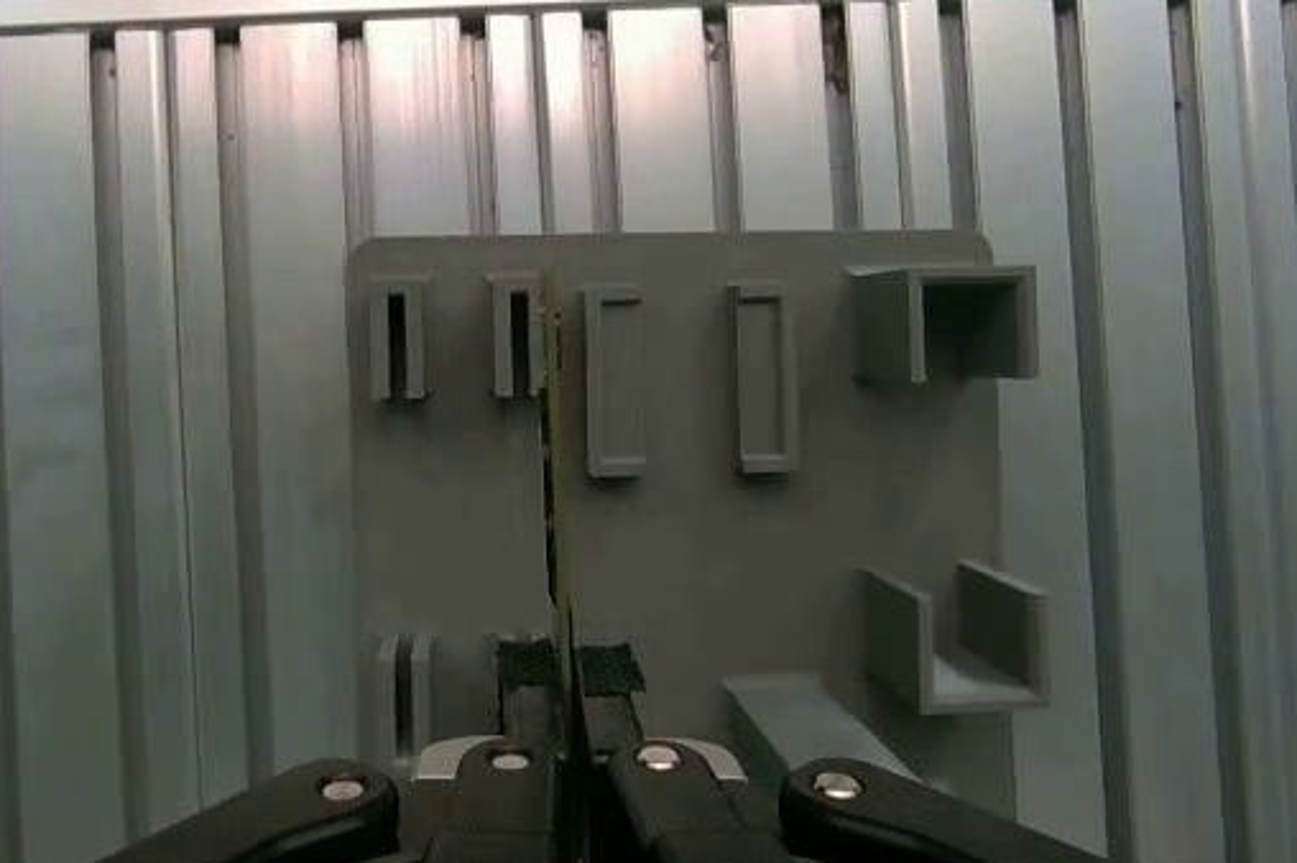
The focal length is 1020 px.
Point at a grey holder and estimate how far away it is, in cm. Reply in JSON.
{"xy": [994, 670], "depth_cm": 30.0}
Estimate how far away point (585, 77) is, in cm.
33.2
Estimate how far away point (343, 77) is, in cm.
33.2
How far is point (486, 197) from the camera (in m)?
0.330
